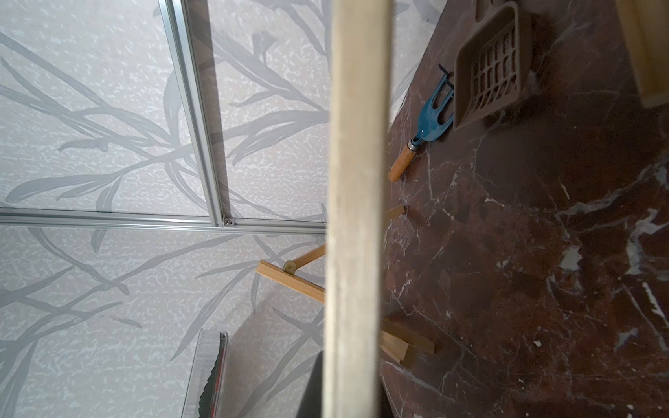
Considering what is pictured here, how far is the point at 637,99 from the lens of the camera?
0.17m

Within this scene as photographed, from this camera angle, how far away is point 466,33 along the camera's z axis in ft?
1.13

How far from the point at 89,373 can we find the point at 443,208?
781mm

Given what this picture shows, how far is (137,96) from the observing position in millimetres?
503

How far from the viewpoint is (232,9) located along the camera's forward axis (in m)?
0.41

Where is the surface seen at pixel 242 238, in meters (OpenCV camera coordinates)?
(-0.280, 0.084, 0.815)

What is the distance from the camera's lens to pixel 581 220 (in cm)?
20.2

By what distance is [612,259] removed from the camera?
0.596 ft

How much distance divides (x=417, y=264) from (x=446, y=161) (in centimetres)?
16.1

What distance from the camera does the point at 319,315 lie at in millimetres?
739

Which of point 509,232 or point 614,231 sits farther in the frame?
point 509,232

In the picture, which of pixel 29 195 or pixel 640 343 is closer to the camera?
pixel 640 343

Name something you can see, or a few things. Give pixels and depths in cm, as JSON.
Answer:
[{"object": "small bare wooden easel", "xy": [296, 279], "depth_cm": 37.6}, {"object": "scoop", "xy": [490, 68], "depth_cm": 29.7}, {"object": "blue garden fork", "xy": [430, 118], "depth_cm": 40.1}]

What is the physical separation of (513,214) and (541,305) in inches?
3.23

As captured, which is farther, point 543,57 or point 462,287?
point 462,287

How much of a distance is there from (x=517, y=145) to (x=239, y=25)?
0.43 m

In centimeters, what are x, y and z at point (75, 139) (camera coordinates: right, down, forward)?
(-52.9, -13.2, 55.9)

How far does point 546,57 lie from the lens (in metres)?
0.24
